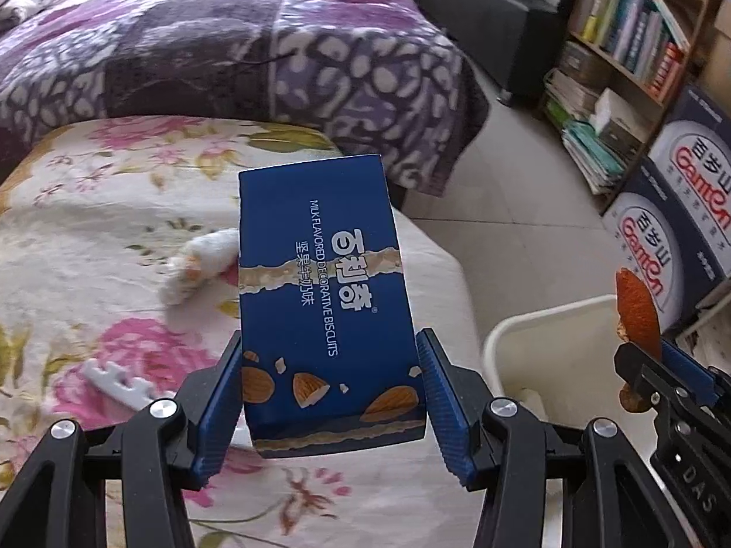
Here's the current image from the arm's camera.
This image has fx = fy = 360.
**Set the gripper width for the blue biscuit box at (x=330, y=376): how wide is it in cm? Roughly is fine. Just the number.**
5

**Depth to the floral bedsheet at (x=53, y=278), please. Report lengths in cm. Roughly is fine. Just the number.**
27

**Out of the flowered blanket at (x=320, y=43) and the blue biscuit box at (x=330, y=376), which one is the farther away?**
flowered blanket

